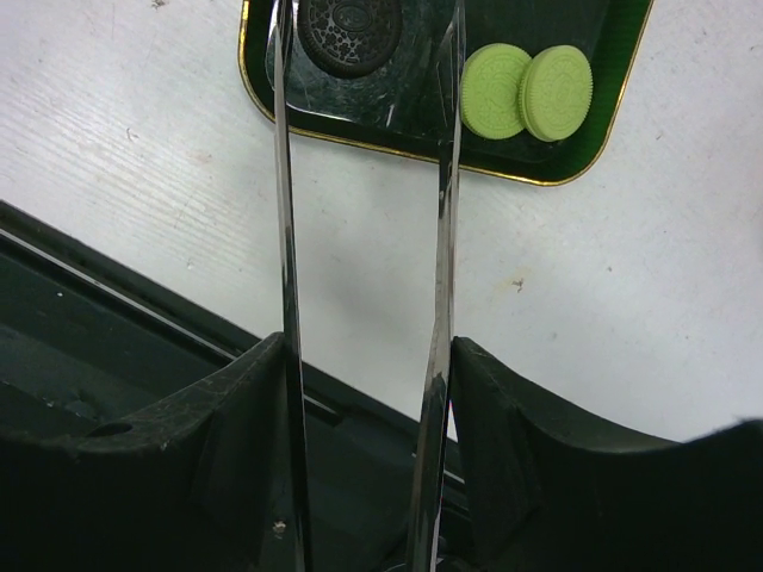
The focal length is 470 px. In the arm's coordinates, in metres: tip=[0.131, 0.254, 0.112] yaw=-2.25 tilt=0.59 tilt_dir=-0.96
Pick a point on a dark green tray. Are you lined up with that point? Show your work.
Dark green tray: pixel (335, 110)
Going straight down, the gripper lands at: (335, 257)
Offset right in the picture ≈ 0.002 m
Offset up in the picture ≈ 0.075 m
Picture right, in the arm's axes = (cos(yaw), sin(yaw)) = (cos(-2.25), sin(-2.25)) = (-0.628, -0.778)
Picture up, in the arm's axes = (-sin(yaw), cos(yaw)) = (0.778, -0.628)
Move = offset right × picture right + offset up × picture up = 0.002 × (-0.628, -0.778) + 0.075 × (0.778, -0.628) = (0.057, -0.049) m
Goal = tip + move = (0.131, 0.254) + (0.057, -0.049) = (0.188, 0.205) m
Distance to move = √(0.057² + (-0.049)²) = 0.075 m
Lined up (within 0.02 m)? 0.075 ≥ 0.02, so no
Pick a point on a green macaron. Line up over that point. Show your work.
Green macaron: pixel (494, 70)
Going straight down, the gripper lands at: (335, 257)
Offset right in the picture ≈ 0.078 m
Offset up in the picture ≈ 0.093 m
Picture right, in the arm's axes = (cos(yaw), sin(yaw)) = (cos(-2.25), sin(-2.25)) = (-0.628, -0.778)
Picture up, in the arm's axes = (-sin(yaw), cos(yaw)) = (0.778, -0.628)
Move = offset right × picture right + offset up × picture up = 0.078 × (-0.628, -0.778) + 0.093 × (0.778, -0.628) = (0.023, -0.119) m
Goal = tip + move = (0.131, 0.254) + (0.023, -0.119) = (0.154, 0.135) m
Distance to move = √(0.023² + (-0.119)²) = 0.121 m
Lined up before the move (within 0.02 m)? 0.121 ≥ 0.02, so no
